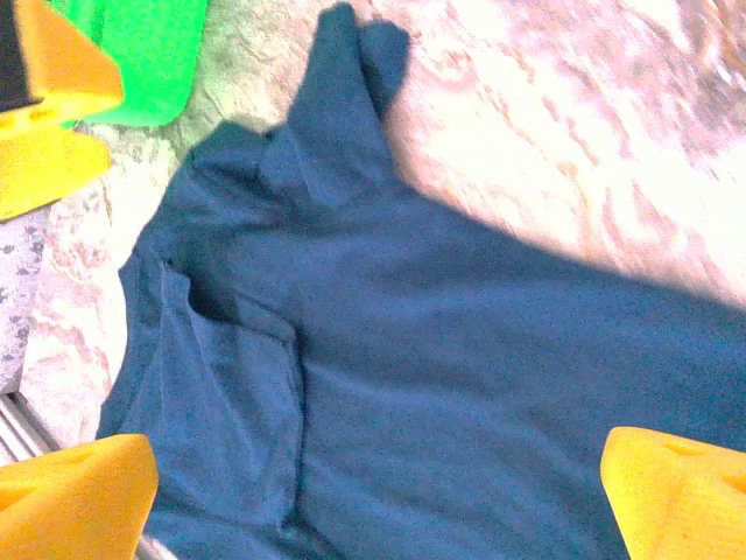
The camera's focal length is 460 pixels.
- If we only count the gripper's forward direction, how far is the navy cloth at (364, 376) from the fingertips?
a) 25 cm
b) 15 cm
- b) 15 cm
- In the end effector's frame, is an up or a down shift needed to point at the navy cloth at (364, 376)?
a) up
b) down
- b) down
